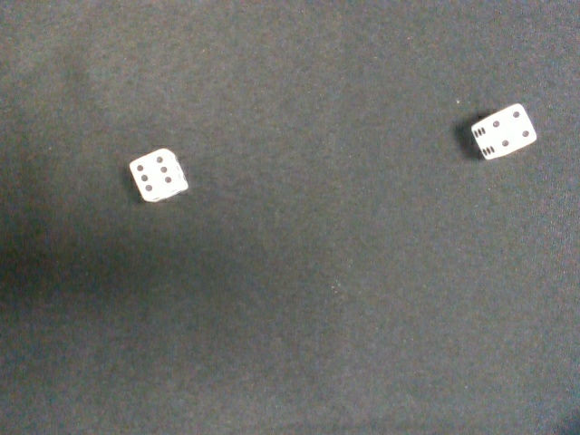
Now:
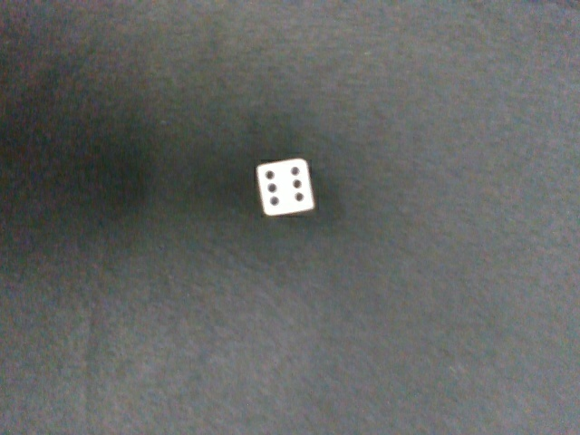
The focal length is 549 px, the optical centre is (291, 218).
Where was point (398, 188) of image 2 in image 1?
[255, 154]
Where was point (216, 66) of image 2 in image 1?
[82, 93]
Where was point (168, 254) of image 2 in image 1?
[81, 256]
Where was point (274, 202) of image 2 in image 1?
[149, 189]
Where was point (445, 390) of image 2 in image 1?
[334, 307]
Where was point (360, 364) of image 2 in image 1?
[261, 304]
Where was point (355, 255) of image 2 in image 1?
[235, 217]
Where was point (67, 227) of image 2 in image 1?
out of view
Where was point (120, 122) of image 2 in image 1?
[15, 159]
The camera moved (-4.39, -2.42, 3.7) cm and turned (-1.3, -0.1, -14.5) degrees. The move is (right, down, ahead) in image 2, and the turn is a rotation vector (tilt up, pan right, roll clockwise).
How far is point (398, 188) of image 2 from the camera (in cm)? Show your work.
In image 1: (255, 154)
Lens distortion: small
With the camera's turn undone = (255, 154) rotated by (1.3, 0.1, 14.5) degrees = (275, 135)
Shift in x = 275 - 398 = -123 px
Pixels from centre = 275 - 291 = -16 px
Depth = (focal length * move right - pixels from centre * move ahead) / shift = (549 * (-4.39) - (-16) * 3.7) / (-123) = (-2410.11 - (-59.2)) / (-123) = -2350.91 / (-123) = 19.1 cm
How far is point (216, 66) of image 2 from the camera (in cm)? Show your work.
In image 1: (82, 93)
Lens distortion: small
With the camera's turn undone = (82, 93) rotated by (1.3, 0.1, 14.5) degrees = (121, 31)
Shift in x = 121 - 216 = -95 px
Pixels from centre = 121 - 291 = -170 px
Depth = (focal length * move right - pixels from centre * move ahead) / shift = (549 * (-4.39) - (-170) * 3.7) / (-95) = (-2410.11 - (-629)) / (-95) = -1781.11 / (-95) = 18.7 cm
